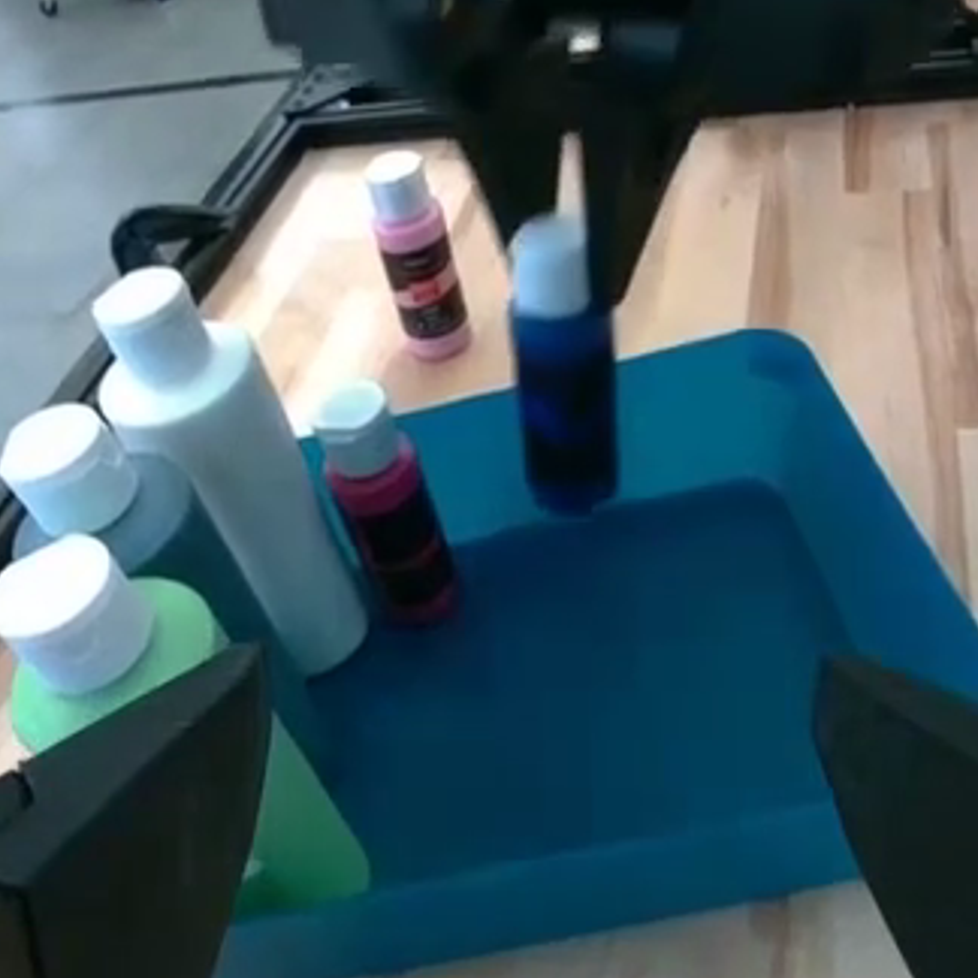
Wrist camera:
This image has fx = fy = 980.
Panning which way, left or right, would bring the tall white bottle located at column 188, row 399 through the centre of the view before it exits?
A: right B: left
B
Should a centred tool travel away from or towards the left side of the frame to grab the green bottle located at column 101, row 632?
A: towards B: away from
A
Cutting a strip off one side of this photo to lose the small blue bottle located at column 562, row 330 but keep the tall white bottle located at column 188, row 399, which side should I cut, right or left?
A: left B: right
B
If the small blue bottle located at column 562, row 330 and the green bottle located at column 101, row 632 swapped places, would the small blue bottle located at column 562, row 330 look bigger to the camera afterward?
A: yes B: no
A
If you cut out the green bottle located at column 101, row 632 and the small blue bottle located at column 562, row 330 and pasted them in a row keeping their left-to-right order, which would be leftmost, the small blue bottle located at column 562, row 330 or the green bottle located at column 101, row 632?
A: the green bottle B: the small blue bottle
A
